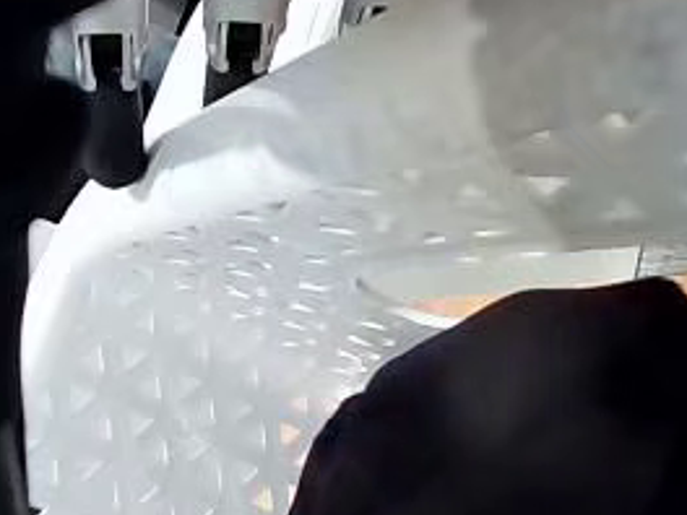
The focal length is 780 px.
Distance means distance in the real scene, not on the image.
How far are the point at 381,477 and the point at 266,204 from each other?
83mm

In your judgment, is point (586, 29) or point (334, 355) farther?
point (334, 355)

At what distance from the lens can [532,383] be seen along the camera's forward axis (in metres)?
0.177

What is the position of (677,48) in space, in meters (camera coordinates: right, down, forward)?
(0.026, -0.016, 0.066)

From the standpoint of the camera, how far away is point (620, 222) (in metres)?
0.114

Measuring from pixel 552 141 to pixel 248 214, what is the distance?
0.076 m

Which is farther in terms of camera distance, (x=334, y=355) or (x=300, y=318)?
(x=334, y=355)

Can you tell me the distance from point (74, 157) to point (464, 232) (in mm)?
80

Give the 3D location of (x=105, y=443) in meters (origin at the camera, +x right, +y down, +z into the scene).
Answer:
(-0.073, 0.058, 0.233)

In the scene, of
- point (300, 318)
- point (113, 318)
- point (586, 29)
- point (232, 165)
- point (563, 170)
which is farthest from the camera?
point (113, 318)

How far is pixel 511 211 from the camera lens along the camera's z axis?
0.395ft

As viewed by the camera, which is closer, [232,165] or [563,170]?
[563,170]

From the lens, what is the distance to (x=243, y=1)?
134 mm

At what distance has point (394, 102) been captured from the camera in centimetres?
10.7

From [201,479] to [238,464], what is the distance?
0.041ft

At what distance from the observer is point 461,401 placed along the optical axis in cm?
18.9

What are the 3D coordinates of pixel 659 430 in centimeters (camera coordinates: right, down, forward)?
(6.1, 3.4, 16.6)

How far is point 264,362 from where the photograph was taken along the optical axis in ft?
0.827

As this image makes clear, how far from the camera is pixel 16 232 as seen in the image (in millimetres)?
62

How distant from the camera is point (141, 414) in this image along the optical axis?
0.238 metres

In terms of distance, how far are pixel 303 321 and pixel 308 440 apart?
8.1 cm

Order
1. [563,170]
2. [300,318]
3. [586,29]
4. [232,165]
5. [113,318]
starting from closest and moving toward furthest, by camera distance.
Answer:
[586,29] < [563,170] < [232,165] < [300,318] < [113,318]
